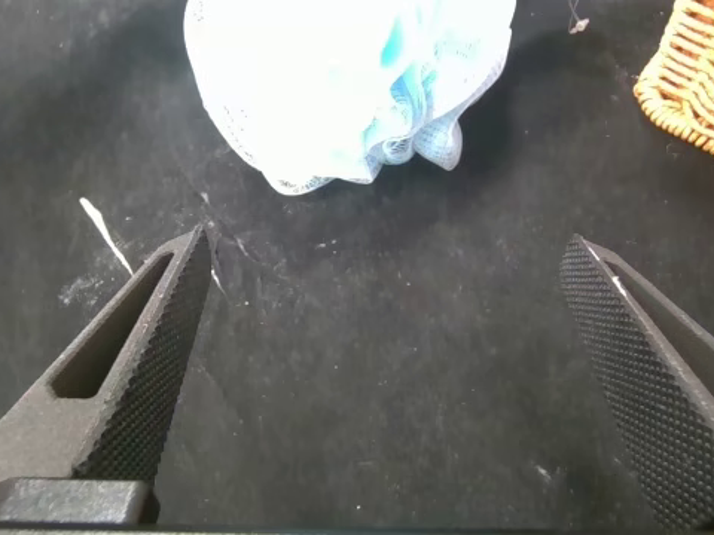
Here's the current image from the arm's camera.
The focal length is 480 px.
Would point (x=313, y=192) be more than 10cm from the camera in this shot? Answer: yep
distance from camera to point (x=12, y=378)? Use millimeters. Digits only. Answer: 251
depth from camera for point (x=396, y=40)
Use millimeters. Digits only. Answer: 171
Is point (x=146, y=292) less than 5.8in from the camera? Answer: yep
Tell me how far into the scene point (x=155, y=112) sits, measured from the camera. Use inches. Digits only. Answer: 11.9
